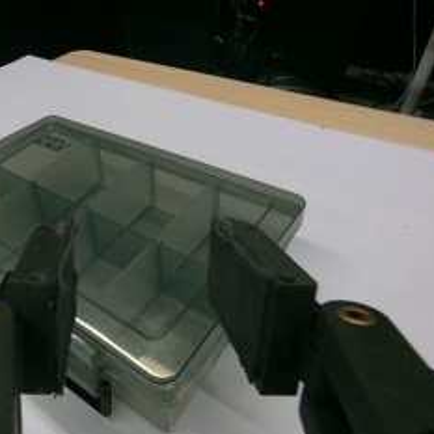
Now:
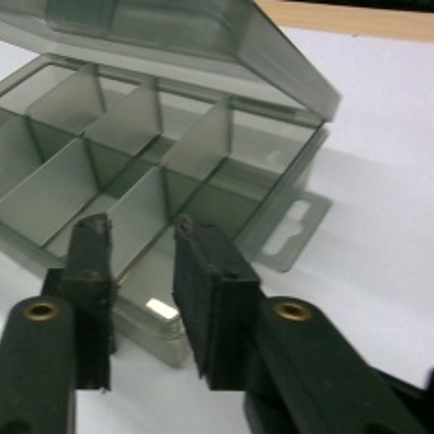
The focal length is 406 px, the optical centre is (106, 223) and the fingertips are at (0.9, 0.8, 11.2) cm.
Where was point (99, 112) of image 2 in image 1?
[98, 182]
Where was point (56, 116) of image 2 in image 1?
[59, 183]
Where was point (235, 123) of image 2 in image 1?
[221, 205]
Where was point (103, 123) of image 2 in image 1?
[104, 197]
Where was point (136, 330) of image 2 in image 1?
[131, 395]
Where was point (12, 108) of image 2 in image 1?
[19, 173]
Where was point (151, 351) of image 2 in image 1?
[145, 415]
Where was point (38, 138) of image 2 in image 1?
[42, 205]
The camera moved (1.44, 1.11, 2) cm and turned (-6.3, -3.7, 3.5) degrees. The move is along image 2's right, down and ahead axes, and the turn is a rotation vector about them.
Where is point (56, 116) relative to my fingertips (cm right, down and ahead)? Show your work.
Same point in image 1: (59, 183)
Lens distortion: small
Corrected for the turn = (59, 183) rotated by (6.3, 3.7, -3.5) degrees = (81, 140)
Shift in x = 81 − 56 = 25 px
Pixels from centre = 81 − 106 = -25 px
Depth = (focal length × move right − pixels from centre × move ahead) ÷ shift = (406 × 1.44 − (-25) × 2) ÷ 25 = (584.64 − (-50)) ÷ 25 = 634.64 ÷ 25 = 25.4 cm
Right of the camera = (x − centre x) × depth ÷ focal length = (56 − 106) × 25.4 ÷ 406 = -3.1 cm
Down from the camera = (y − centre y) × depth ÷ focal length = (116 − 223) × 25.4 ÷ 406 = -6.7 cm
Offset = (right, down, depth) − fingertips = (-3.1, -6.7, 25.4) − (0.9, 0.8, 11.2) = (-4.0, -7.5, 14.2) cm
Would the fingertips close on that exact spot? no
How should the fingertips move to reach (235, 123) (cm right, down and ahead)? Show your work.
Same point in image 1: (221, 205)
Lens distortion: small
Corrected for the turn = (221, 205) rotated by (6.3, 3.7, -3.5) degrees = (249, 151)
Shift in y = 151 − 123 = 28 px
Pixels from centre = 151 − 223 = -72 px
Depth = (focal length × move down − pixels from centre × move ahead) ÷ shift = (406 × 1.11 − (-72) × 2) ÷ 28 = (450.66 − (-144)) ÷ 28 = 594.66 ÷ 28 = 21.2 cm
Right of the camera = (x − centre x) × depth ÷ focal length = (235 − 106) × 21.2 ÷ 406 = 6.7 cm
Down from the camera = (y − centre y) × depth ÷ focal length = (123 − 223) × 21.2 ÷ 406 = -5.2 cm
Offset = (right, down, depth) − fingertips = (6.7, -5.2, 21.2) − (0.9, 0.8, 11.2) = (5.8, -6.0, 10.0) cm
Would the fingertips close on that exact spot? no
